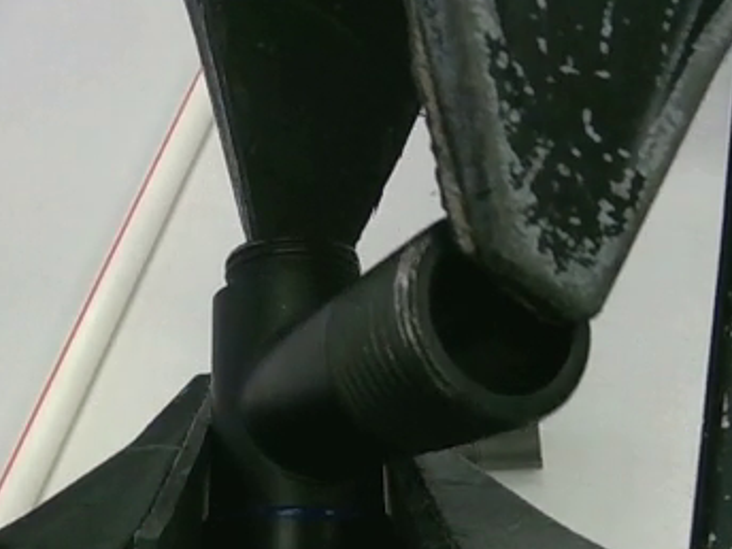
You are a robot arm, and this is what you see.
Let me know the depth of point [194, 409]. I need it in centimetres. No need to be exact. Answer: 12 centimetres.
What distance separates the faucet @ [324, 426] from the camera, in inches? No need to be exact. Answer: 4 inches.
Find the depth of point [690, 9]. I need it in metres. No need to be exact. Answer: 0.08 metres.
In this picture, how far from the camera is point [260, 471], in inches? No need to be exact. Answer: 4 inches.
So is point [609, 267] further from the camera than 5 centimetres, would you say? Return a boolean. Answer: True
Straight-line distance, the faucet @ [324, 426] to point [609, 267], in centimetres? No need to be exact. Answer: 4 centimetres.
